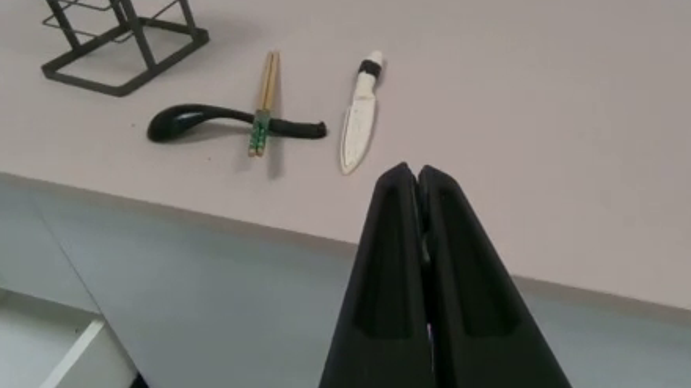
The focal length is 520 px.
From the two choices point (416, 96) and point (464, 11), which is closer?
point (416, 96)

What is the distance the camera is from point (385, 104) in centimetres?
52.3

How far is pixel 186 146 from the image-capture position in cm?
48.1

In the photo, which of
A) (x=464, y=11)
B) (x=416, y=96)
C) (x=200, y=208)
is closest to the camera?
(x=200, y=208)

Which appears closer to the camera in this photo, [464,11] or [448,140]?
[448,140]

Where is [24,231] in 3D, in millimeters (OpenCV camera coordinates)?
(-334, 39, 553)

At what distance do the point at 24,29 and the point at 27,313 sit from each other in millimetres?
444

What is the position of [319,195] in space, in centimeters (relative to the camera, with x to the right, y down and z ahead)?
(-2.1, 0.2, 42.3)

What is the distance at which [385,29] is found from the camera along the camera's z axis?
0.663 meters

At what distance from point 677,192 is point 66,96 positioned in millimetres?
602

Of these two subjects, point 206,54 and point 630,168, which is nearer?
point 630,168

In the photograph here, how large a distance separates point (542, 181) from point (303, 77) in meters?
0.285

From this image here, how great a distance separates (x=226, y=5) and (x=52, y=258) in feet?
1.318

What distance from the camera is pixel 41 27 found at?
69.6 cm

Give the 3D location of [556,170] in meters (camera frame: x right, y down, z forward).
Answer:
(0.185, -0.021, 0.436)

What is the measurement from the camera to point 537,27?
659 mm

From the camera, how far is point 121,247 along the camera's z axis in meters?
0.501

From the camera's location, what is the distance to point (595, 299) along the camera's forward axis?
0.344 m

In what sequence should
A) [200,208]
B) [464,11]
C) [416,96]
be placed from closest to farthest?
[200,208]
[416,96]
[464,11]

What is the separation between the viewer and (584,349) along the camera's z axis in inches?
15.63

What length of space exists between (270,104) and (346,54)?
0.505ft

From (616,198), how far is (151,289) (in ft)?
1.503

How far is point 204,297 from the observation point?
0.522 m
